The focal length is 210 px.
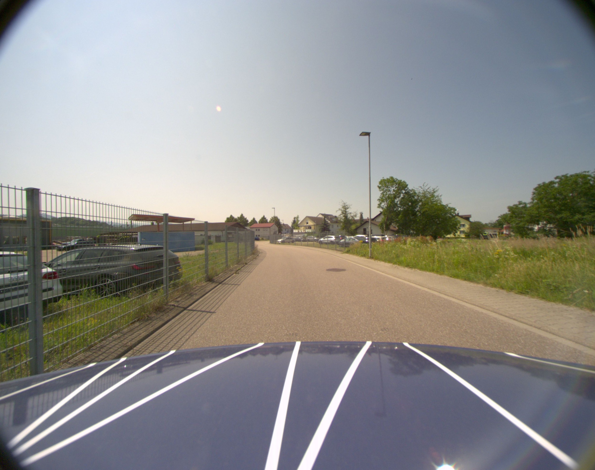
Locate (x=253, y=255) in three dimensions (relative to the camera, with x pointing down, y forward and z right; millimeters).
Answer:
(1562, 17410, -3808)

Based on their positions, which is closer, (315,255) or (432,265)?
(432,265)

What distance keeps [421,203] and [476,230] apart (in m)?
43.9

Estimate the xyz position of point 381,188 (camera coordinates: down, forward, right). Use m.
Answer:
(-12.00, 51.39, 20.40)

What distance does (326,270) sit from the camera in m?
9.63

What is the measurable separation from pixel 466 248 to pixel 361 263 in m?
4.77

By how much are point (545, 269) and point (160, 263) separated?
8.80 m

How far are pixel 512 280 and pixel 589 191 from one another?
4612cm

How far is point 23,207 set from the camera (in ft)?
7.25

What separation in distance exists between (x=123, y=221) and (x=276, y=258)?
12.5 m

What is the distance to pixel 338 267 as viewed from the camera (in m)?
10.6

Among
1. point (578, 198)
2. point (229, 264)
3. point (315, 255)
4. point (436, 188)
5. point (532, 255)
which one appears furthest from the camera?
point (436, 188)

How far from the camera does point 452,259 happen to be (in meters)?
7.57

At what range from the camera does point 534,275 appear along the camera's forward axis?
16.1ft

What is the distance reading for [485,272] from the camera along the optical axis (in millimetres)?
5995

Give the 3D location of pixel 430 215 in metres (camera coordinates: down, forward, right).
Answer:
(-5.16, 50.01, 31.69)

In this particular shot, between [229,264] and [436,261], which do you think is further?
[229,264]

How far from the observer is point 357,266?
10846 mm

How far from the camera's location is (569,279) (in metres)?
4.39

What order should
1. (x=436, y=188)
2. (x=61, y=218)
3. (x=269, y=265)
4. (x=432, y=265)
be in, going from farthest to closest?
(x=436, y=188), (x=269, y=265), (x=432, y=265), (x=61, y=218)

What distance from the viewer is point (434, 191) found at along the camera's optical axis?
1901 inches

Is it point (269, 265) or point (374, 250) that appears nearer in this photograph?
point (269, 265)

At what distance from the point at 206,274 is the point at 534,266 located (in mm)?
9731
